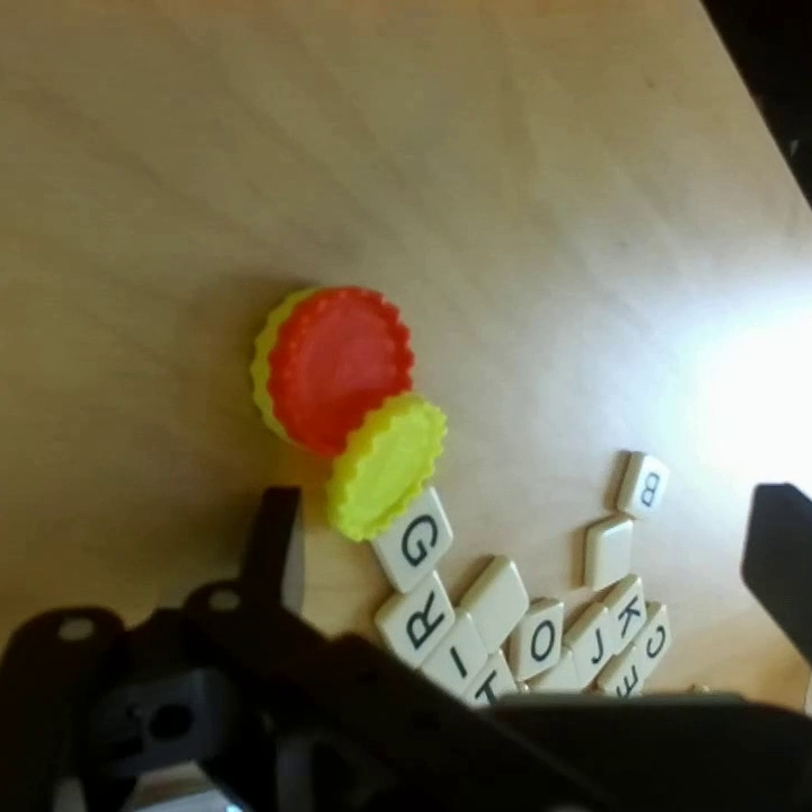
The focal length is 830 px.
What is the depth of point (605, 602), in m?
0.25
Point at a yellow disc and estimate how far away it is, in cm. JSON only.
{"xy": [396, 443], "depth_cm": 15.7}
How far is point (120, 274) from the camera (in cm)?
12.9
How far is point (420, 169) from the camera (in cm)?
17.0
